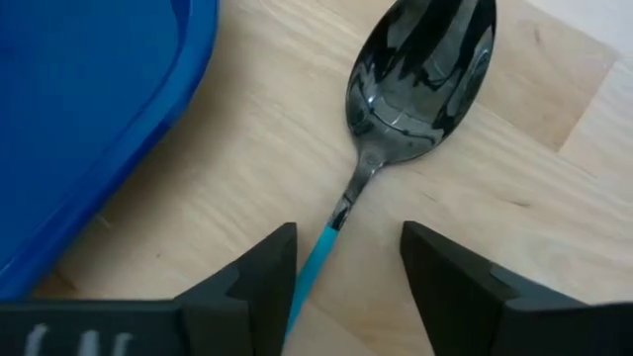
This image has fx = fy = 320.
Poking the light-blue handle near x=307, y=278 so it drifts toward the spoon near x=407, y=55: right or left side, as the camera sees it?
Left
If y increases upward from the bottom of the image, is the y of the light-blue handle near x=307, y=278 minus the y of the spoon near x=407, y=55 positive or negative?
Negative
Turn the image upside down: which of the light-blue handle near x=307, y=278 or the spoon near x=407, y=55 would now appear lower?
The spoon
